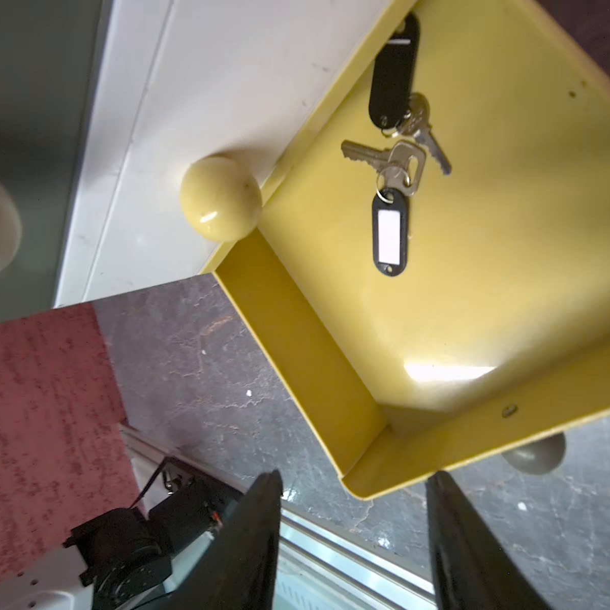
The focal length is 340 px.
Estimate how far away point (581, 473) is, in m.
0.177
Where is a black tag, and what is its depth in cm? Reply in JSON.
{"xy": [397, 56], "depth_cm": 17.0}
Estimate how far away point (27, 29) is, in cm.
6.4
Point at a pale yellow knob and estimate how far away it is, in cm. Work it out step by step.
Position in the image: (220, 197)
Endpoints: (186, 216), (256, 181)
Size in pixels = √((256 - 186)² + (216 - 181)²) = 78 px
Real size ≈ 2.7 cm
Depth = focal length · real size / size in pixels = 340 · 2.7 / 78 = 11.8 cm
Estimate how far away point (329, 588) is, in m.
0.344
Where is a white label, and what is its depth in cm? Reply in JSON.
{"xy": [390, 219], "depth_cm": 19.5}
